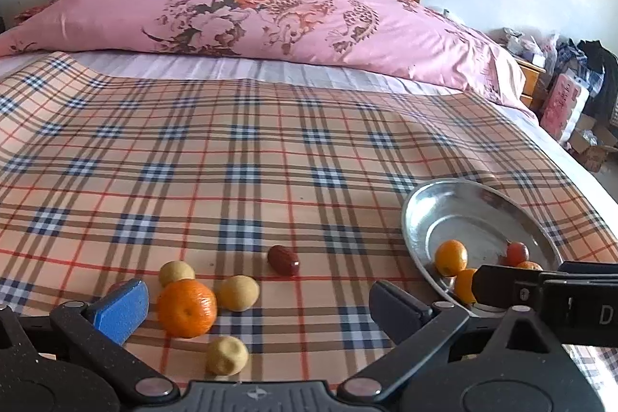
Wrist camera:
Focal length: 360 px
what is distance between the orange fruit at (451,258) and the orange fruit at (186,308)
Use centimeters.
23.6

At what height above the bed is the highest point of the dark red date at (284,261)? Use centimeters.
1.7

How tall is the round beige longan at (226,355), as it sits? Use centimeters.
2.2

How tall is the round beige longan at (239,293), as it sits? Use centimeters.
2.1

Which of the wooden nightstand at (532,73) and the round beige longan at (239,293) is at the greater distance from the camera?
wooden nightstand

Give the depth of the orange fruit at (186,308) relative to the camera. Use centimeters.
23.2

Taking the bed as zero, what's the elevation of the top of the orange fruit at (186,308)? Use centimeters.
3.2

